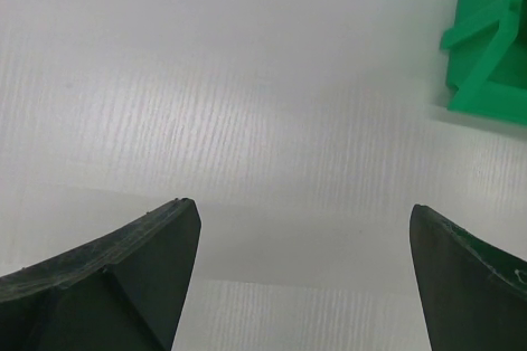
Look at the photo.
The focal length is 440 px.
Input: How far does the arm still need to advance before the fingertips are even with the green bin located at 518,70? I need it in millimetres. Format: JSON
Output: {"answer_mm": 195}
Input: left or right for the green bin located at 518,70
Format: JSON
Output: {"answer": "right"}
